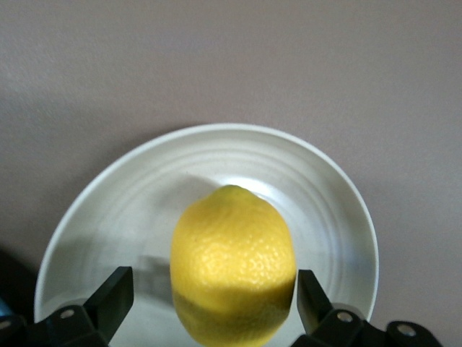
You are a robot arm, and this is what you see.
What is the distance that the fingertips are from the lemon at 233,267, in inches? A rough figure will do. 2 inches.
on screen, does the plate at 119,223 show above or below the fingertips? Above.
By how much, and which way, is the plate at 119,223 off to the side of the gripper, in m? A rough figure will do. 0.05 metres left.
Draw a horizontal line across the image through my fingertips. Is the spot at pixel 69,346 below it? Yes.
